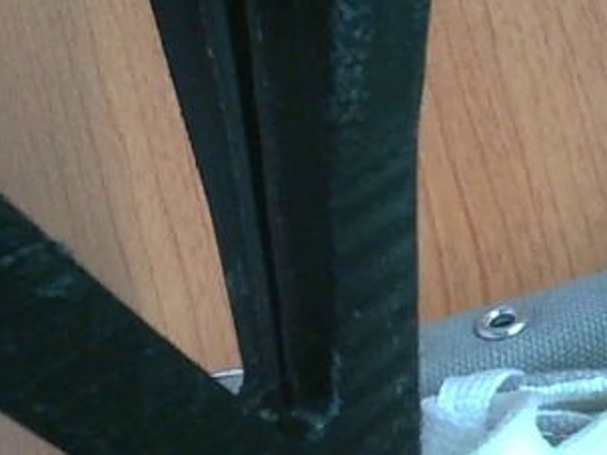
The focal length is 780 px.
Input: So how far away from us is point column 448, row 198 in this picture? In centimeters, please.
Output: About 17.4 cm.
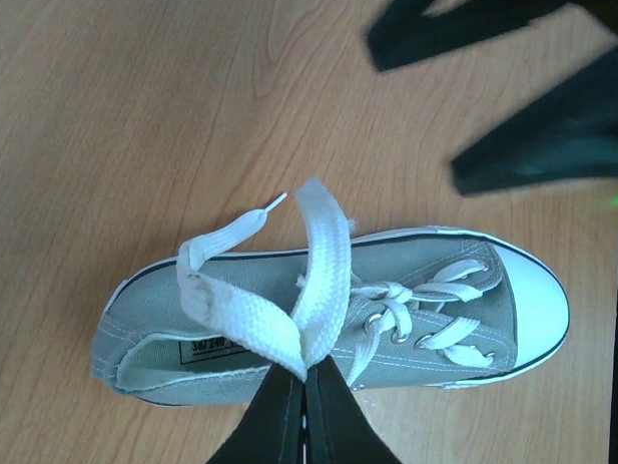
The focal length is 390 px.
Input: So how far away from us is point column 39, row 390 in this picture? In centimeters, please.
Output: About 16.4 cm.
